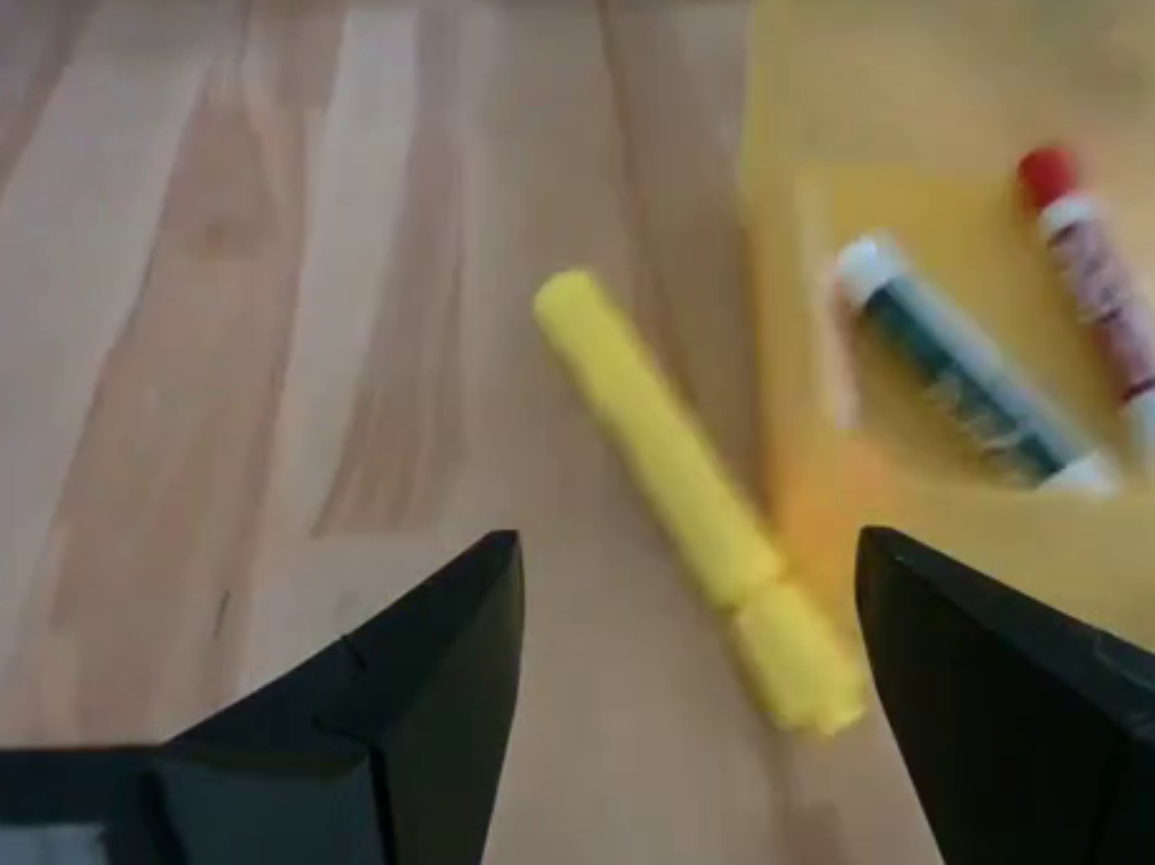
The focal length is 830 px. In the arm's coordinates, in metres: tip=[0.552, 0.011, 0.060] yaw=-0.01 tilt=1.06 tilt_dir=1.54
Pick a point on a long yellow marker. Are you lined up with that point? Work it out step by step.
Long yellow marker: at (798, 656)
Going straight down, the gripper lands at: (667, 749)
Gap right in the picture ≈ 0.025 m
Gap up in the picture ≈ 0.012 m
Picture right, in the arm's axes = (cos(yaw), sin(yaw)) = (cos(-0.01), sin(-0.01)) = (1.000, -0.010)
Picture up, in the arm's axes = (-sin(yaw), cos(yaw)) = (0.010, 1.000)
Move = gap right · picture right + gap up · picture up = 0.025 · (1.000, -0.010) + 0.012 · (0.010, 1.000) = (0.025, 0.012) m
New position = tip + move = (0.552, 0.011) + (0.025, 0.012) = (0.577, 0.023) m
Length of the move = √(0.025² + 0.012²) = 0.028 m
Lined up (within 0.02 m)? 0.028 ≥ 0.02, so no
